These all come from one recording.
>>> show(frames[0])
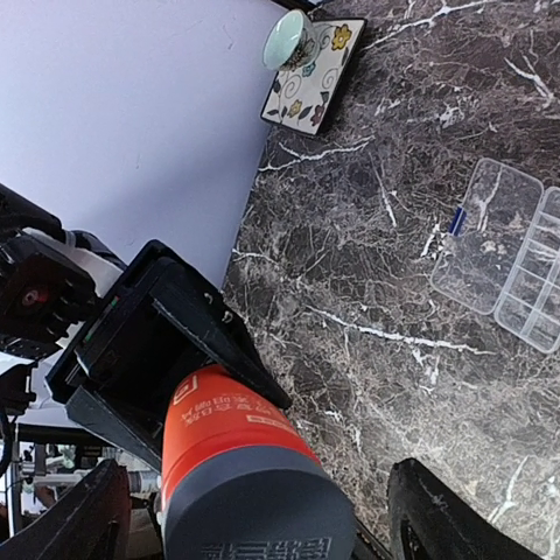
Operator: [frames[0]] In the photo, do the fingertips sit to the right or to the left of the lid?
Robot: left
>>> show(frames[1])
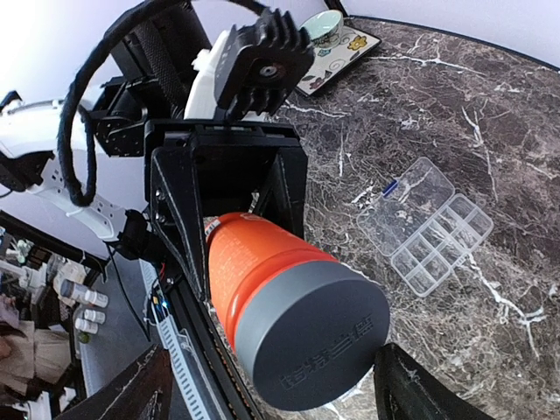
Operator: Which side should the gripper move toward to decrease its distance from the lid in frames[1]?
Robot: right
